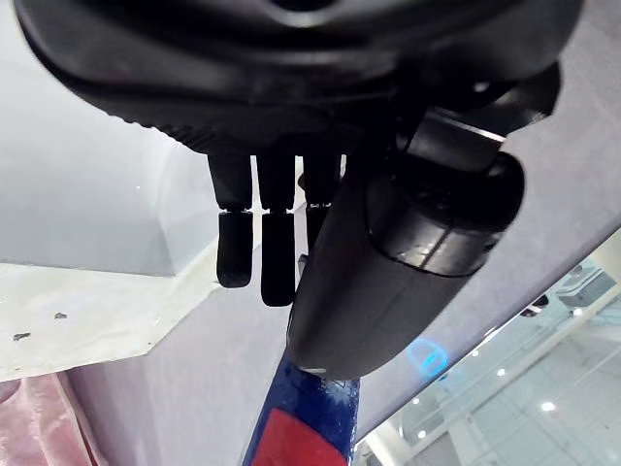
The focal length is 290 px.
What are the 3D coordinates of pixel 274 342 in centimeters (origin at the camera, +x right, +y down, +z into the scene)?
(-8.2, 16.4, 49.3)

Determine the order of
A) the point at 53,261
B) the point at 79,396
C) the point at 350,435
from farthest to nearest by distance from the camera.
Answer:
the point at 79,396 > the point at 53,261 > the point at 350,435

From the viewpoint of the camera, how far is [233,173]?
0.134 metres

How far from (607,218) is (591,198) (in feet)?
0.108

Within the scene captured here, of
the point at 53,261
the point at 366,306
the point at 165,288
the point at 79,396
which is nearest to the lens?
the point at 366,306

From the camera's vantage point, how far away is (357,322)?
6.9 centimetres

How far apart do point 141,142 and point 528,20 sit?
1.305 ft

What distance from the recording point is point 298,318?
0.080 meters

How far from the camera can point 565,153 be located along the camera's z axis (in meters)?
0.414

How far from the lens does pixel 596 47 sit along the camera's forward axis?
426 millimetres

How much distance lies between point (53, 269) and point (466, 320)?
1.503 ft

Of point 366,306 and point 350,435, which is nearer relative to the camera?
point 366,306

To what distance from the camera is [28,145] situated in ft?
0.785

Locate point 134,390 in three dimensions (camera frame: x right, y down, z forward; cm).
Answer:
(-35.6, 27.8, 55.8)

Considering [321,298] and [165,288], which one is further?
[165,288]

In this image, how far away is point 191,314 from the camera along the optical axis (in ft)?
1.788

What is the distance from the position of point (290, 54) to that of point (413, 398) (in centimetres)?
45.4

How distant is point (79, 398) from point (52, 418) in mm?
83

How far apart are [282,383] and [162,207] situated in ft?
1.106

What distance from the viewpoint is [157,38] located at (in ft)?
0.142

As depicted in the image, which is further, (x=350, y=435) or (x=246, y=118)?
(x=350, y=435)

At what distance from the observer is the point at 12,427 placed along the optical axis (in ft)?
1.780

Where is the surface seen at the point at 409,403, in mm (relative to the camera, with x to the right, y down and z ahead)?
(121, 221, 408)
